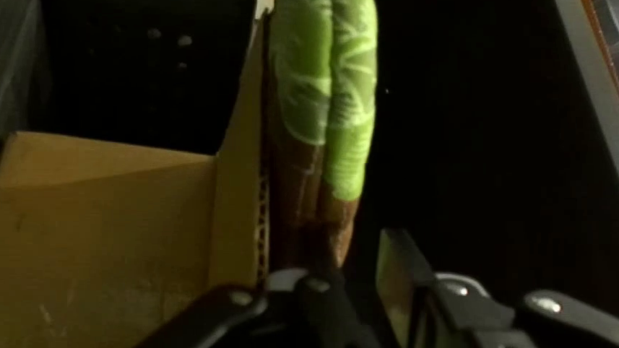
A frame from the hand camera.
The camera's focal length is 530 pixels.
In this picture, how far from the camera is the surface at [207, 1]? about 12.5 in
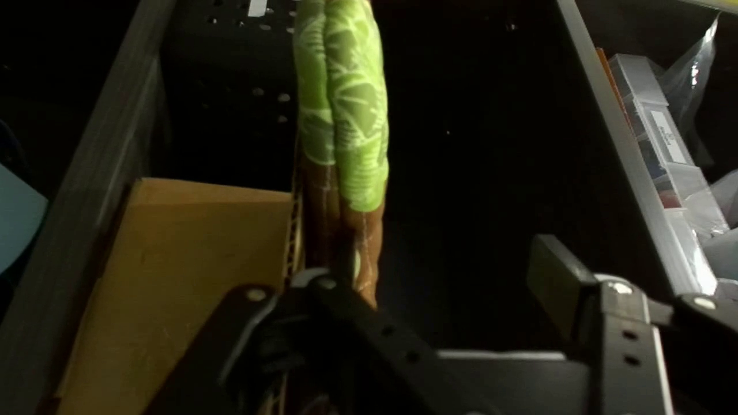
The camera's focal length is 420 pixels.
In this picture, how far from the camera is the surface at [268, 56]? about 11.9 in
